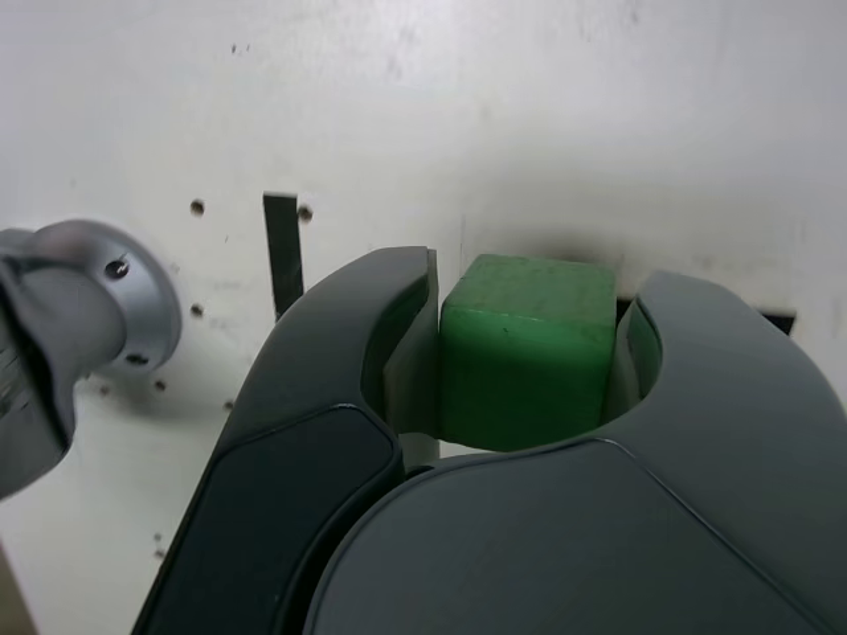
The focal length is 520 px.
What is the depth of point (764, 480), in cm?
6.1
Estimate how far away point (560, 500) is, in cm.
6.0
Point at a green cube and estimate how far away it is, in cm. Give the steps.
Position in the image: (527, 323)
Opposite edges: (441, 349), (609, 360)
Apparent span = √((609 − 441)² + (360 − 349)²) = 168 px
Physical span ≈ 3.5 cm
Distance from the camera = focal length × physical span ÷ apparent span = 520 × 3.5 ÷ 168 = 10.8 cm
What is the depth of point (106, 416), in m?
0.372
